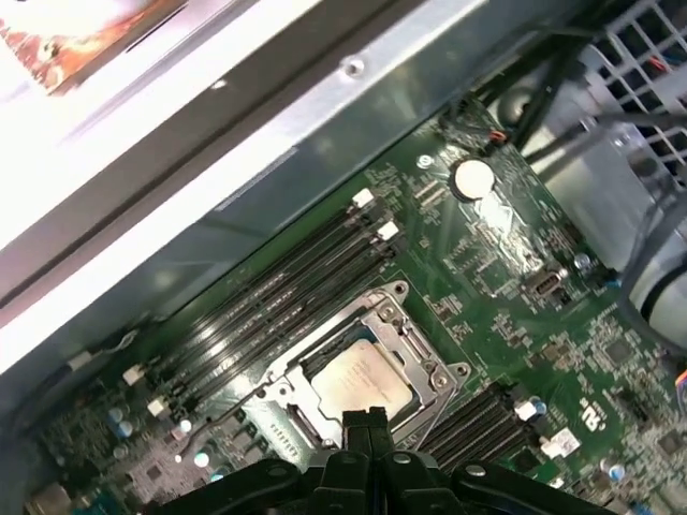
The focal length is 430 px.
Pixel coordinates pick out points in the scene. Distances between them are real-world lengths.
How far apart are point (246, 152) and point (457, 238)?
6.70 inches

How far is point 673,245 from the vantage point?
0.793 ft

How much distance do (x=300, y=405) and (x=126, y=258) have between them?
16.4cm

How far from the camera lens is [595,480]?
0.230 m

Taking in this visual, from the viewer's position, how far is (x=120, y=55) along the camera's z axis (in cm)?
25.0

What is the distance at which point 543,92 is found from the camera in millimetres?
235

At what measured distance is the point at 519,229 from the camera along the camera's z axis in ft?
0.752

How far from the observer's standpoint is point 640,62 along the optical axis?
0.673ft

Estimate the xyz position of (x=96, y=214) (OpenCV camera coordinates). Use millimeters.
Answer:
(-46, -9, 79)

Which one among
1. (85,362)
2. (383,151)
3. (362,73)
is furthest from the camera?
(383,151)

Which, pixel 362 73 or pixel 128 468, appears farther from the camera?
pixel 128 468

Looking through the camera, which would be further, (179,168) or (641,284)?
(641,284)

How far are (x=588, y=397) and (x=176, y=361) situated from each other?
0.224 metres

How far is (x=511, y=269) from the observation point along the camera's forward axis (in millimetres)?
229

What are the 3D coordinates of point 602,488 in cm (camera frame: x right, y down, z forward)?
(14.3, 12.4, 23.0)

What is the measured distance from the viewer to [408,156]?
0.229m

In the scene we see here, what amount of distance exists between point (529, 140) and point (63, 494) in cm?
30.6

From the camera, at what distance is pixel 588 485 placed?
0.231 metres

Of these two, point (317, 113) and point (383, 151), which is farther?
point (383, 151)

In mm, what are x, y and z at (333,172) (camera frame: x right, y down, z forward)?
(-4, -41, 193)

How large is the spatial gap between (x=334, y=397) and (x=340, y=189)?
0.110 meters

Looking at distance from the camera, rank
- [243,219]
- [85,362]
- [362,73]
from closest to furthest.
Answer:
[362,73], [243,219], [85,362]

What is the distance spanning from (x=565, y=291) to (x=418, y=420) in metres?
0.104
